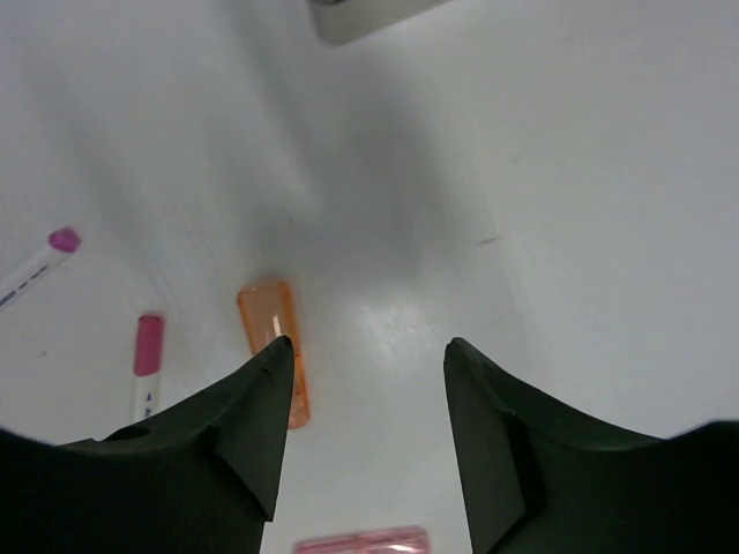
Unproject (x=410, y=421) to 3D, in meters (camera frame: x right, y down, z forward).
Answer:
(0.019, 0.081, 0.266)

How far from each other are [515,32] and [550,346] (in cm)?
16.7

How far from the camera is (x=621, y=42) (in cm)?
22.3

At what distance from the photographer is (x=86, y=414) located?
0.820 feet

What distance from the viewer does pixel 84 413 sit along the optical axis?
250mm

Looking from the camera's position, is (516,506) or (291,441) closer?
(516,506)

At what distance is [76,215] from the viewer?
0.224 m

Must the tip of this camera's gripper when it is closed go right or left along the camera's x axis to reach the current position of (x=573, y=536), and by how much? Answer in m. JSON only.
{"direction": "right", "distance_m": 0.029}

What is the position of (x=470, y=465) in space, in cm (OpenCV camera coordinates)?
(2.3, 4.6, 11.3)

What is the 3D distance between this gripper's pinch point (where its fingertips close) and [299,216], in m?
0.107

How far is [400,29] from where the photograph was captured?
0.215 metres

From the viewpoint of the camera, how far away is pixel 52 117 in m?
0.213

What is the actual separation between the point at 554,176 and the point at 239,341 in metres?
0.189

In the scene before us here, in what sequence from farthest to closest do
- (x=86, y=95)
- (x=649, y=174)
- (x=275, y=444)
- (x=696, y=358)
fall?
(x=696, y=358) → (x=649, y=174) → (x=86, y=95) → (x=275, y=444)

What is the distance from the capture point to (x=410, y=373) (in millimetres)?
258

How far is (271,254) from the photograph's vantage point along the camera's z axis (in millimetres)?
236

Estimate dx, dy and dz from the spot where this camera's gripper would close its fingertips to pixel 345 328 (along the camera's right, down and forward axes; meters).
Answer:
(-0.015, 0.003, 0.100)

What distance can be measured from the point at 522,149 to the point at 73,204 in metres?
0.227

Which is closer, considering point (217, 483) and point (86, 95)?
point (217, 483)

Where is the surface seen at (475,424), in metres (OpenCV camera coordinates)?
(0.023, 0.033, 0.106)

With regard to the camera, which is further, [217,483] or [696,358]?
[696,358]

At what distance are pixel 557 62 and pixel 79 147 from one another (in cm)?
23.7

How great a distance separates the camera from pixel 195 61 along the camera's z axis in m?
0.212

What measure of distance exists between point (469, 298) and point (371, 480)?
0.413ft

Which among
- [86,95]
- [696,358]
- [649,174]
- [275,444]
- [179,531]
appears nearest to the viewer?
[179,531]

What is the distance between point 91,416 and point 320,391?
128mm

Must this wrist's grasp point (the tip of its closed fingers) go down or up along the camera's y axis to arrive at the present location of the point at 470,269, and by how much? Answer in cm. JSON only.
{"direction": "up", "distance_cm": 2.9}
